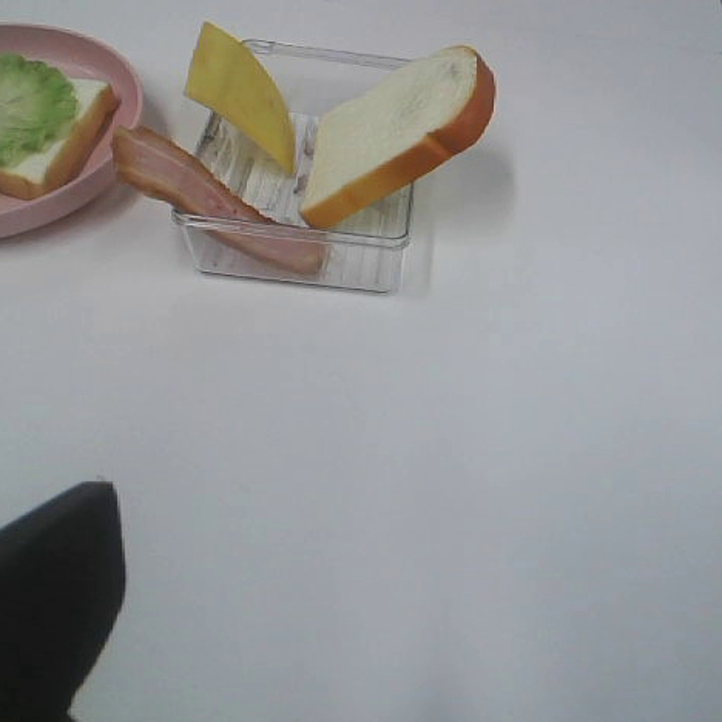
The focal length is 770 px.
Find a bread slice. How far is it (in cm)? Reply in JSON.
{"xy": [431, 108], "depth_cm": 44.4}
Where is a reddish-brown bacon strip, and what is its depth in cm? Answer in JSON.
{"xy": [159, 168], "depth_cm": 41.5}
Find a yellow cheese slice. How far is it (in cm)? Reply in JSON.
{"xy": [229, 80], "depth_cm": 49.1}
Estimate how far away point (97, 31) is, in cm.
60.7
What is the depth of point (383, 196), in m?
0.453
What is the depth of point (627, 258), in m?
0.495
